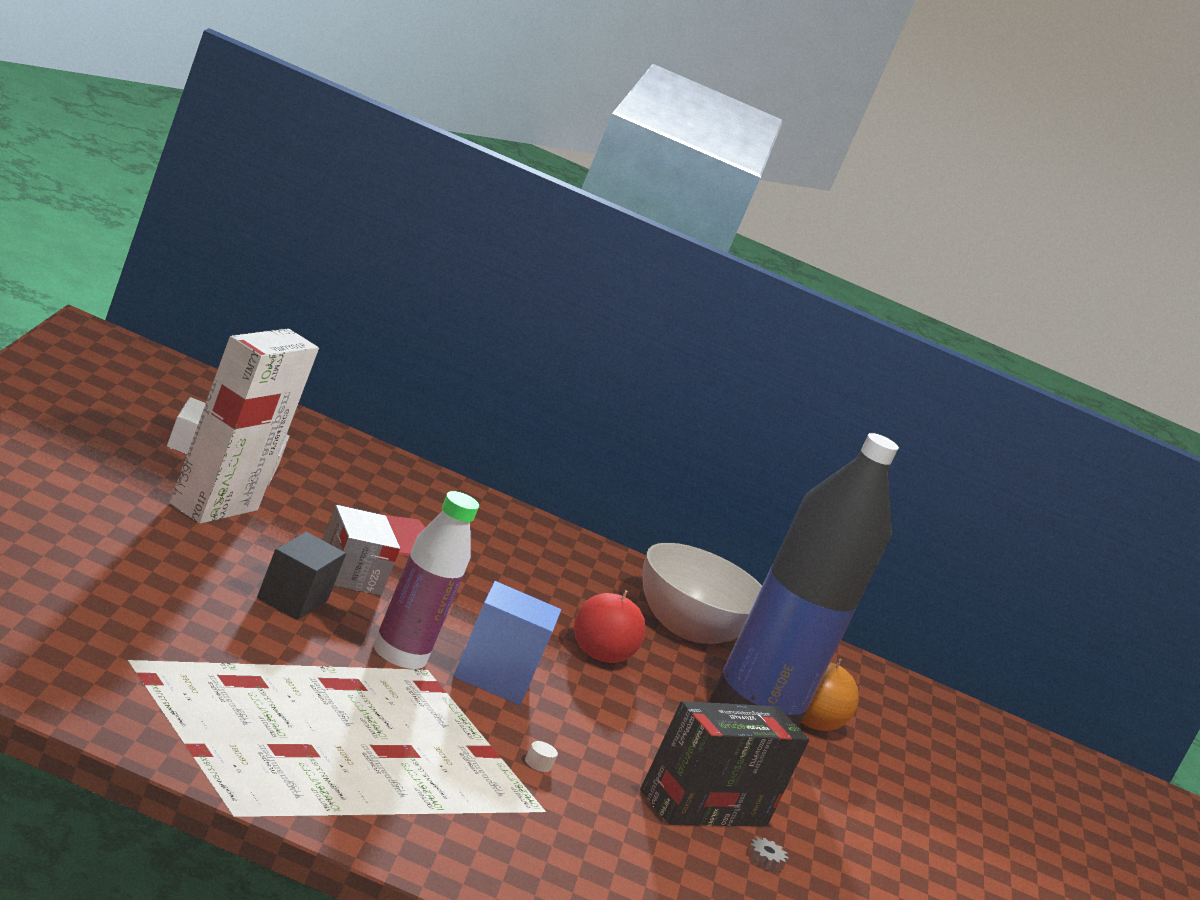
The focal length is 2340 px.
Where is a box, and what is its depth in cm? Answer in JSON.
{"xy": [723, 764], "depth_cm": 199.1}
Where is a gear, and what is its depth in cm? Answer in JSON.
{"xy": [766, 855], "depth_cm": 199.0}
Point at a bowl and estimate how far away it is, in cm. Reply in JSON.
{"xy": [701, 584], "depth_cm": 243.1}
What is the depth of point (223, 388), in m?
2.13
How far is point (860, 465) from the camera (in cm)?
213.4
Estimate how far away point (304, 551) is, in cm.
207.9
